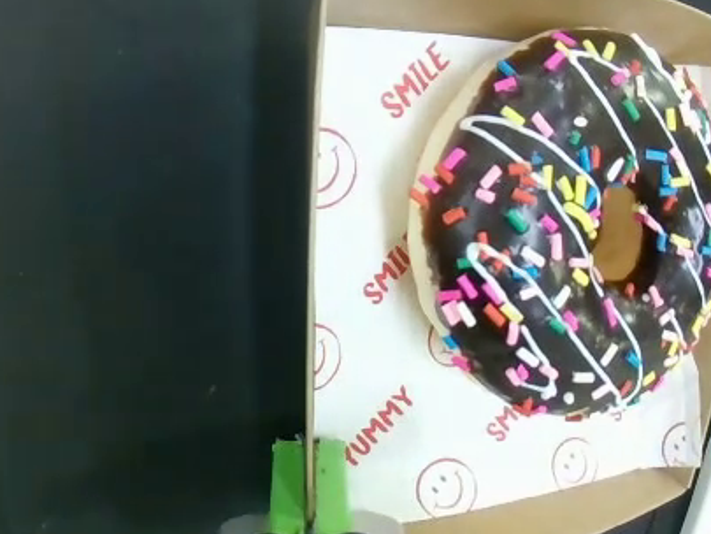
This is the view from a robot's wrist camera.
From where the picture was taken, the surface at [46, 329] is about 5 inches away.
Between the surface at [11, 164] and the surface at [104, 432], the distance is 3 inches.
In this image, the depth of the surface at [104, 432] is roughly 6 inches.
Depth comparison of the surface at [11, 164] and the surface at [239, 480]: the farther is the surface at [239, 480].
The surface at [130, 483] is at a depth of 6 inches.
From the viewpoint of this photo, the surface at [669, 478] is 7 inches away.
